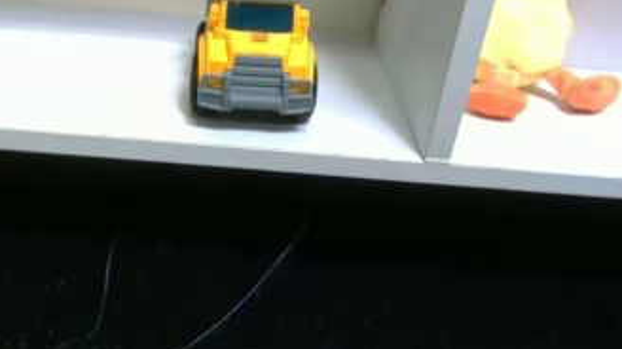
Question: What is the distance between the camera and the toy truck at (256, 35) (centimeters)? A rough figure will do.
Answer: About 29 centimeters.

Question: What is the distance between the camera and the shelf at (31, 84) (centimeters)? A rough figure will do.
Answer: About 33 centimeters.

Question: What is the distance between the camera and the spot at (511, 289) (centimeters)? A rough figure will do.
Answer: About 37 centimeters.

Question: What is the distance between the camera and the spot at (260, 120) (centimeters)? A rough figure will do.
Answer: About 32 centimeters.

